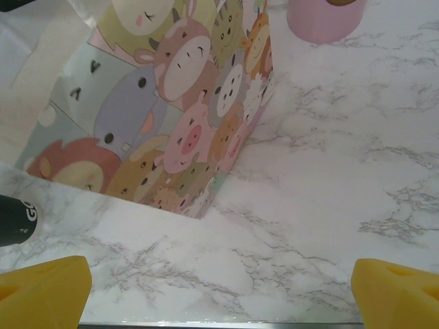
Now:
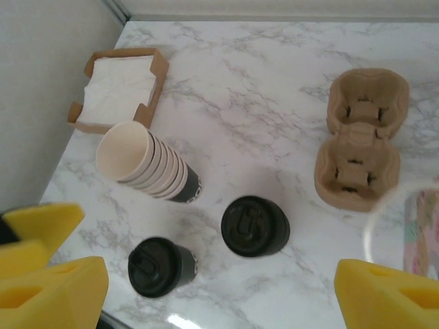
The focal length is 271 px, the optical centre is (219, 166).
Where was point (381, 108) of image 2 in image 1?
out of view
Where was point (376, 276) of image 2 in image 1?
on the gripper
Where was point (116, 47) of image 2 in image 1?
out of view
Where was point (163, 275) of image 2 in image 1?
out of view
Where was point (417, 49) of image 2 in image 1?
out of view
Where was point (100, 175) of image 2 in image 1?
out of view
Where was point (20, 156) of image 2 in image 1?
out of view
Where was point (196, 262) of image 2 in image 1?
[32, 210]
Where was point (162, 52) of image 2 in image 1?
out of view
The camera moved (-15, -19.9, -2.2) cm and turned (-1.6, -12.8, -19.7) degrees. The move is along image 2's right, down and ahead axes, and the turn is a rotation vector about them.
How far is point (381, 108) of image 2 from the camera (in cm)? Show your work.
Same point in image 1: out of view, so can't triangulate
Depth ≈ 42.6 cm
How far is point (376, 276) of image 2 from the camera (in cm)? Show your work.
Same point in image 1: it moves with the camera, so can't triangulate
Depth ≈ 7.5 cm
